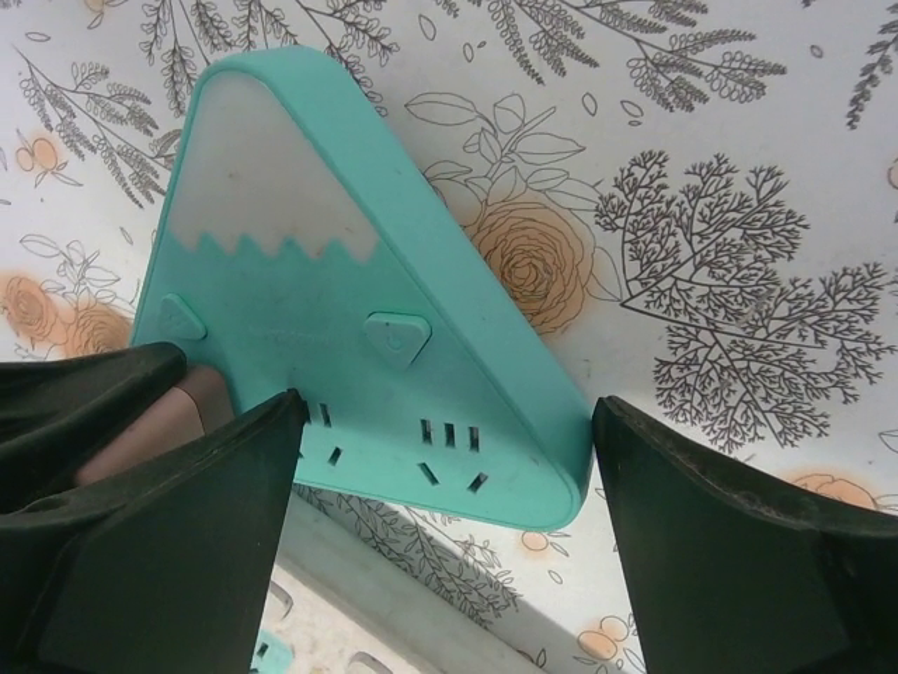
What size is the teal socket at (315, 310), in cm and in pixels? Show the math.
Actual span ≈ 11.2 cm
Edges: (183, 129), (466, 517)
Span in the image = √((466 - 183)² + (517 - 129)²) = 480 px
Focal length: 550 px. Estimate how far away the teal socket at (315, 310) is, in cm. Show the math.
Distance from the camera = focal length · actual span / span in the image = 550 · 11.2 / 480 = 12.8 cm
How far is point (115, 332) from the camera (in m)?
0.215
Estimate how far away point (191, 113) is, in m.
0.117
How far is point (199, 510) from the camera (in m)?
0.089
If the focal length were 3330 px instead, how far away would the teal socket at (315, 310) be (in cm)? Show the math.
Distance from the camera = focal length · actual span / span in the image = 3330 · 11.2 / 480 = 77.7 cm
